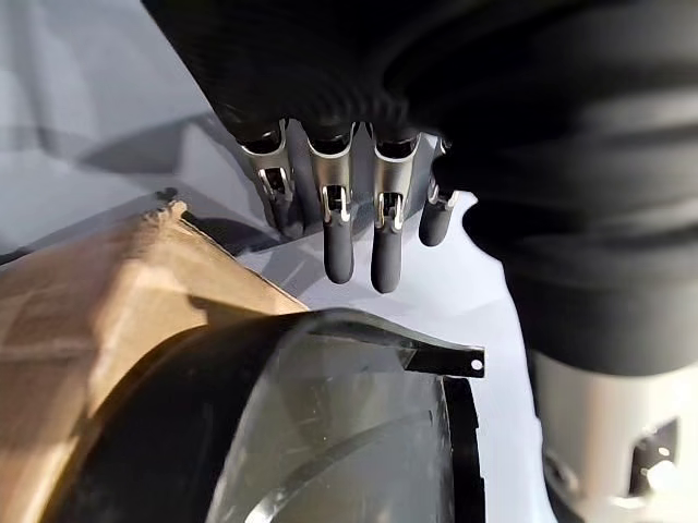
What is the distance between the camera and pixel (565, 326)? It's 0.064 metres away.
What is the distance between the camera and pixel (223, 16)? It's 0.060 metres away.
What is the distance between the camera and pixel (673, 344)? It's 0.057 metres away.
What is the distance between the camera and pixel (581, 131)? It's 0.047 metres away.
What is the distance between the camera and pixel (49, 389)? It's 0.075 metres away.
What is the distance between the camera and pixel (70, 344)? It's 0.080 metres away.
